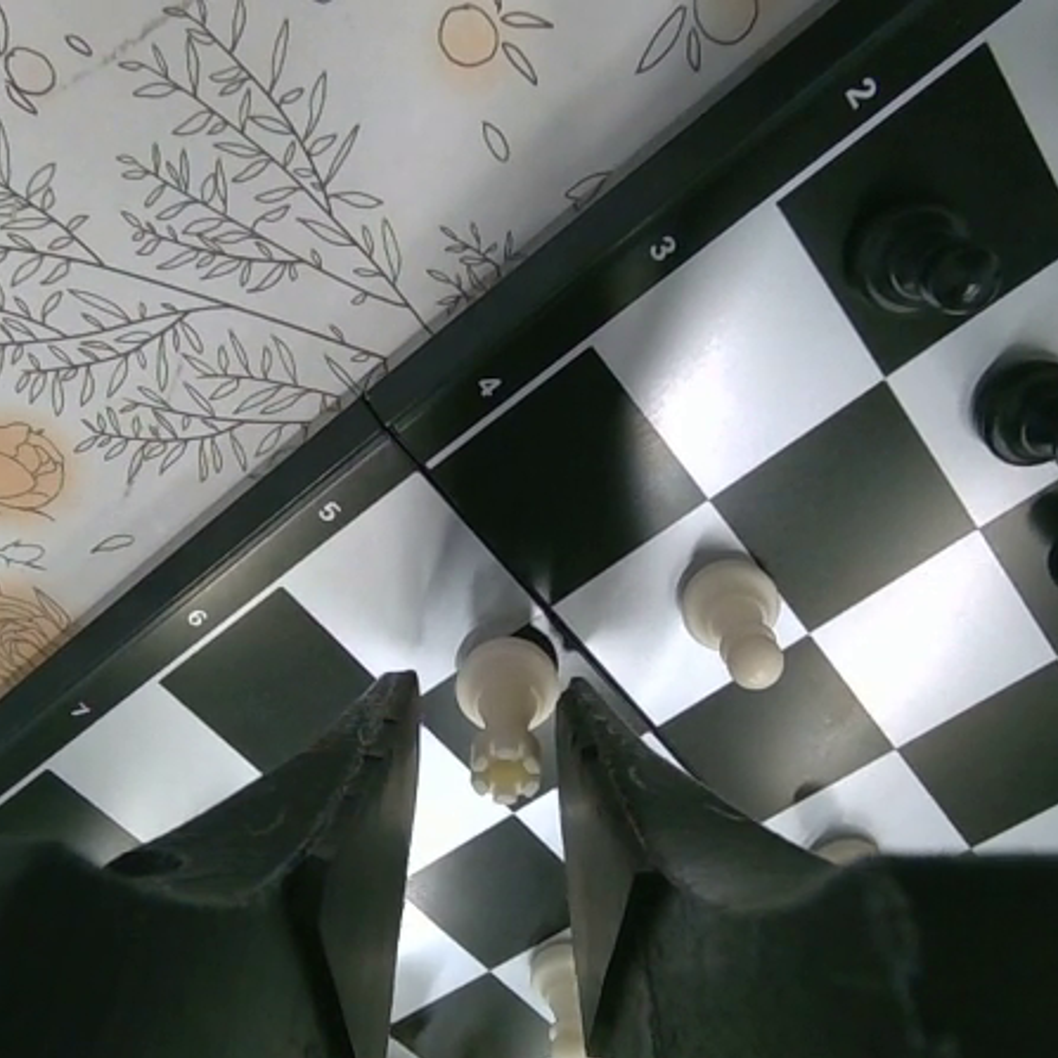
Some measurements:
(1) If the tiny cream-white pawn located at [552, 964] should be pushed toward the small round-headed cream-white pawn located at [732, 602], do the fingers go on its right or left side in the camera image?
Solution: Left
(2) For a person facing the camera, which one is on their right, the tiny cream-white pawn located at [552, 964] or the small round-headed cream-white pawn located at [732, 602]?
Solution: The tiny cream-white pawn
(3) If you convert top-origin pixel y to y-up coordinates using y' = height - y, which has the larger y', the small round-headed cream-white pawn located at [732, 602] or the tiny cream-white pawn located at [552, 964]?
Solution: The small round-headed cream-white pawn
